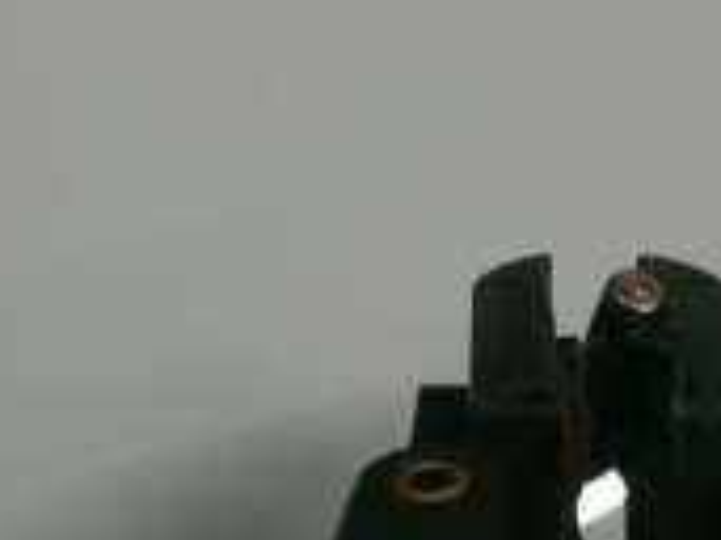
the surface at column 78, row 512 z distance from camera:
13.9 cm
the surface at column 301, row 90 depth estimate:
21.7 cm
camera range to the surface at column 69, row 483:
14.2 cm
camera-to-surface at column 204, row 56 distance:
21.9 cm
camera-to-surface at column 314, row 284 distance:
17.6 cm
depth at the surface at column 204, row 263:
17.6 cm
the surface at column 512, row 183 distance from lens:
20.4 cm
